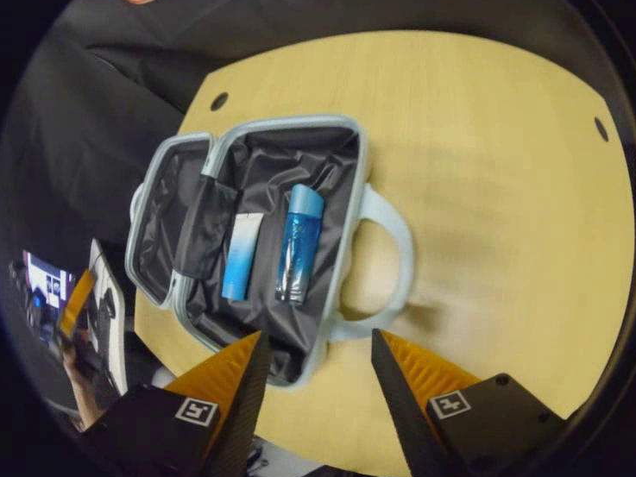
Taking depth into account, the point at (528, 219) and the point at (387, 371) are 24.0 cm apart.
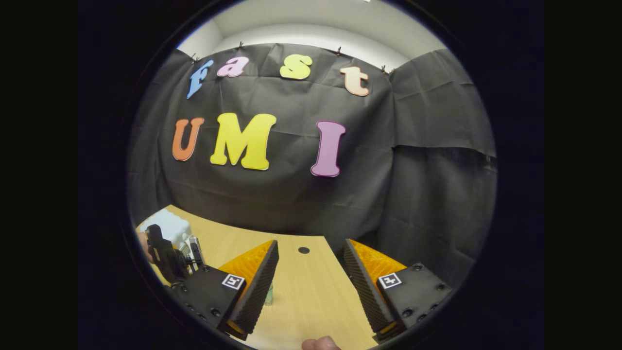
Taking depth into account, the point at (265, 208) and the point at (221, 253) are 33.8 cm apart.
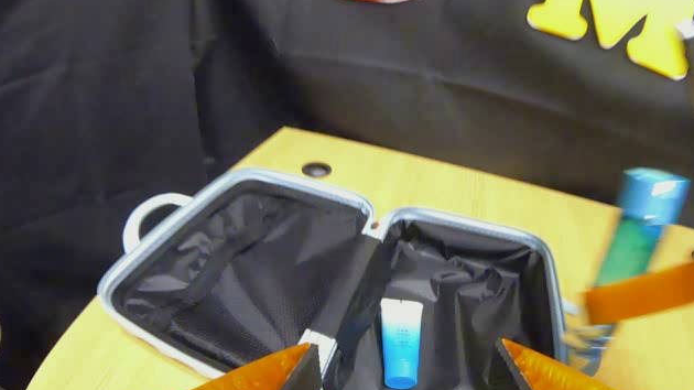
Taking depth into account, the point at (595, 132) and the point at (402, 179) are 40.0 cm apart.
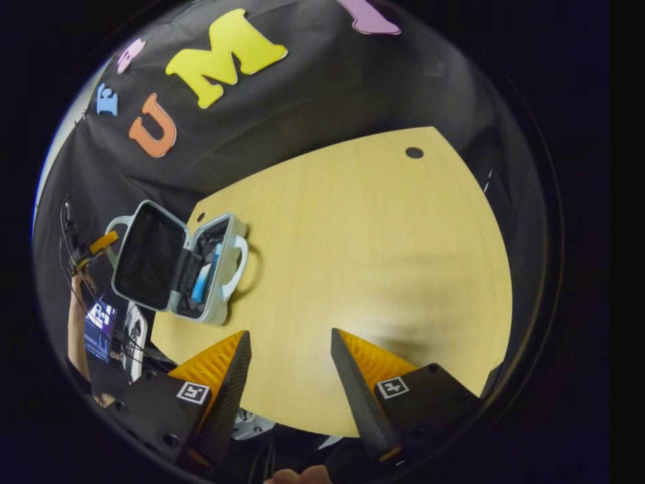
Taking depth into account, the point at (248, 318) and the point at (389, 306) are 30.0 cm apart.
